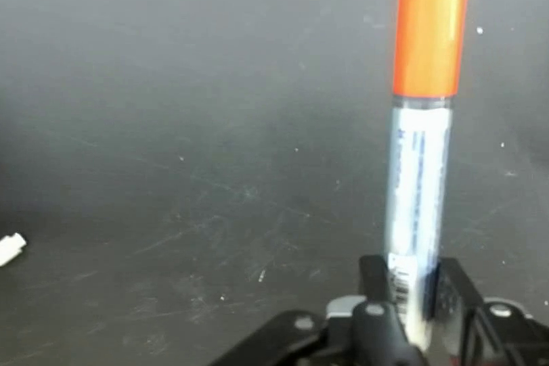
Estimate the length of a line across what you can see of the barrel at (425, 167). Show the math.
Physical size ≈ 1.7 cm
Opposite edges: (389, 164), (446, 170)
Size in pixels = sqrt((446 - 389)^2 + (170 - 164)^2) = 57 px
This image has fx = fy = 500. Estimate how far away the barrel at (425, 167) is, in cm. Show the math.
Distance = focal length * physical size / size in pixels = 500 * 1.7 / 57 = 14.9 cm
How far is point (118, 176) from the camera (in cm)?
28.5
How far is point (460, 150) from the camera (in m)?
0.27
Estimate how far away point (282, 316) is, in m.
0.12
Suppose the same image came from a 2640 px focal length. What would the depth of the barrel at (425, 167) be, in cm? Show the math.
Distance = focal length * physical size / size in pixels = 2640 * 1.7 / 57 = 78.7 cm
